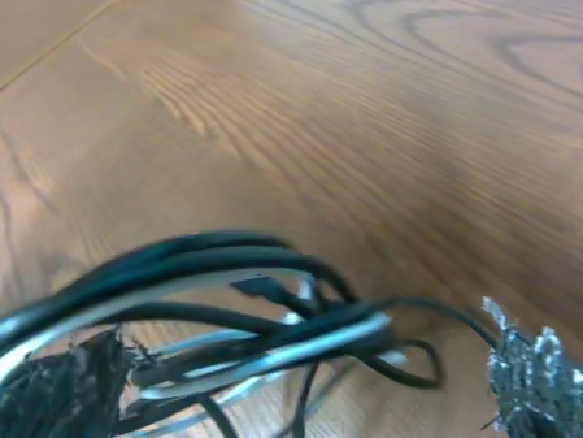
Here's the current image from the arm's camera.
Where along the depth axis is the point at (392, 7), counting from the camera?
=> Approximately 49.7 cm.
Where along the depth axis is the point at (113, 222), counting from the camera?
=> Approximately 45.8 cm.
Can you tell if the point at (574, 377) is more than 10 cm away from the camera?
=> No.
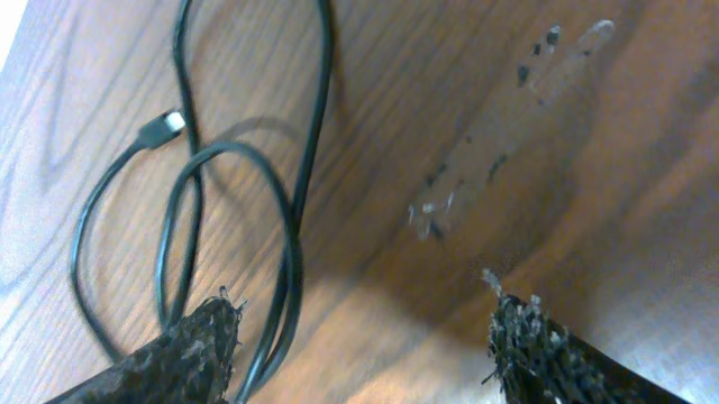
Where along the depth axis is the point at (552, 195), counting from the camera?
=> Approximately 10.8 cm.
Where along the depth axis is the plug seen at (161, 126), counting from the camera?
=> Approximately 18.3 cm.
Can you tell if the point at (47, 263) is more than 40 cm away from the camera?
=> No.
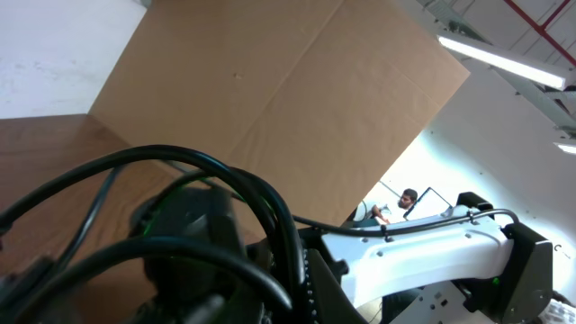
Where along the depth axis is the cardboard panel seen at (270, 90), counting from the camera?
=> Approximately 82.8 cm.
Where along the depth axis is the point at (530, 70), counting from the camera?
=> Approximately 238.4 cm.
Can you tell if the point at (173, 60) is more than 150 cm away from the camera?
=> No.
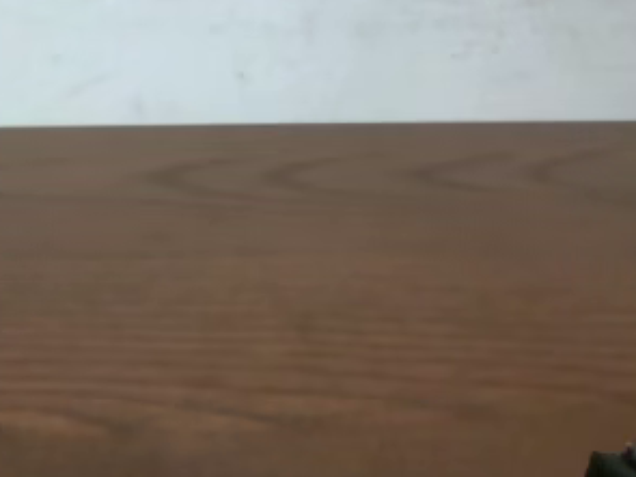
Where along the depth axis is the point at (561, 65), counting from the camera?
=> Approximately 62.4 cm.
Where along the depth axis is the point at (520, 16), counting from the camera?
=> Approximately 59.6 cm.
Can you tell if the point at (244, 339) is more than 90 cm away from the camera?
=> No.
